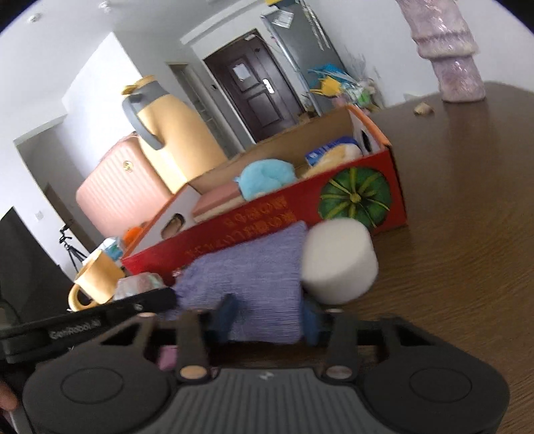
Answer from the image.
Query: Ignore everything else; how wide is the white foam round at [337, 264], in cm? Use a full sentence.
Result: In reality, the white foam round at [337, 264] is 5.2 cm wide.
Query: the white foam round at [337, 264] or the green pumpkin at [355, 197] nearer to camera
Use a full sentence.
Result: Of the green pumpkin at [355, 197] and the white foam round at [337, 264], the one nearer the lens is the white foam round.
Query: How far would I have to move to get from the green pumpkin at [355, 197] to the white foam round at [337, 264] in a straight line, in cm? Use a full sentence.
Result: The green pumpkin at [355, 197] and the white foam round at [337, 264] sit about 5.7 cm from each other.
